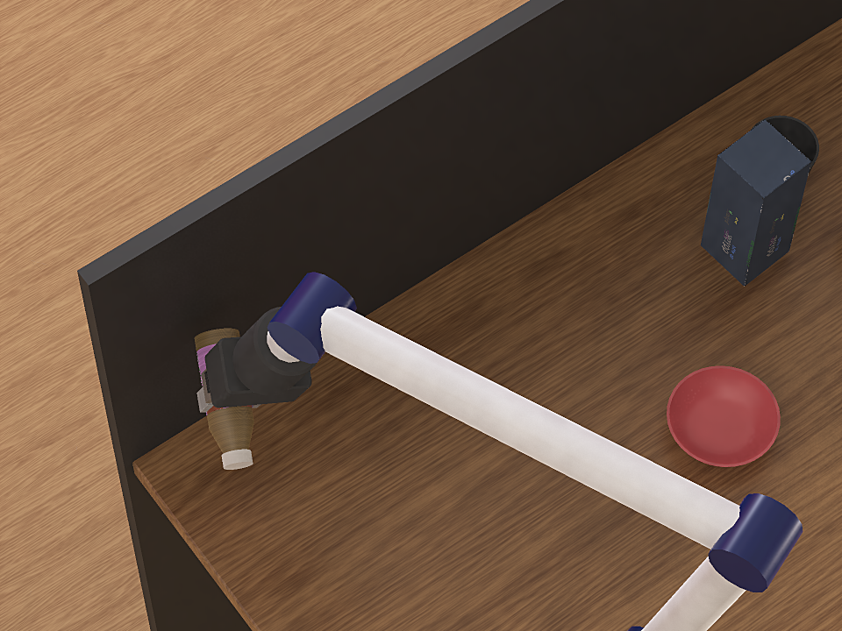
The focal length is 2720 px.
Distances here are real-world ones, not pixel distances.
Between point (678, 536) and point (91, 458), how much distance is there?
1.210 meters

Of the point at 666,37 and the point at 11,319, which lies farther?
the point at 11,319

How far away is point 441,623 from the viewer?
2.839m

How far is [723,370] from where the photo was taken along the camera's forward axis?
295.7 cm

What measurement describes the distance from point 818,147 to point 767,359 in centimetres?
24.5

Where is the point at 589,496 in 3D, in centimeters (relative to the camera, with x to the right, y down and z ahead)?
(18.1, 19.4, 291.2)

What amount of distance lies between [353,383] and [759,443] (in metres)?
0.445

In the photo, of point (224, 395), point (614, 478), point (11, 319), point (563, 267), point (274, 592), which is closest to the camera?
point (614, 478)

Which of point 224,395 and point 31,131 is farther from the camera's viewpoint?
point 31,131

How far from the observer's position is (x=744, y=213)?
2.933 metres

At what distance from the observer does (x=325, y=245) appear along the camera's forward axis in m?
2.829

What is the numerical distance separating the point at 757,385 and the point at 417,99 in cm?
52.5

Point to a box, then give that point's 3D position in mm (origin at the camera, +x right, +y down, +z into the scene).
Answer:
(754,202), at (355, -121, 2898)

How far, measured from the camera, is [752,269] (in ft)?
9.902

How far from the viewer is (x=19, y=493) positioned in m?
3.821

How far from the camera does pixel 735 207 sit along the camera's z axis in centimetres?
294.1

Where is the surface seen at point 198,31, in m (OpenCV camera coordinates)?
(-0.344, -0.439, 4.209)

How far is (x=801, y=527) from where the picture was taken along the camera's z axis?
2.314 metres
